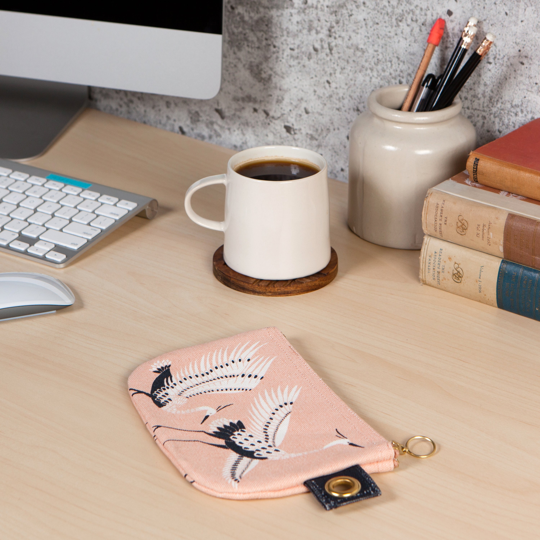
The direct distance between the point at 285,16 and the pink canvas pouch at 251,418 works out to 18.8 in.
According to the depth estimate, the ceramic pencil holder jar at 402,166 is 31.6 in from the camera.
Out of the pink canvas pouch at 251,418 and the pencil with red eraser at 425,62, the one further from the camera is the pencil with red eraser.
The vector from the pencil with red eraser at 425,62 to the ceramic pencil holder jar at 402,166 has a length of 3.9 in.
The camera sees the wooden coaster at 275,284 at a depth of 30.7 in.
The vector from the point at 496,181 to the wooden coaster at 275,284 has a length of 7.7 in.
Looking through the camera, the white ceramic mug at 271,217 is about 29.7 in away.
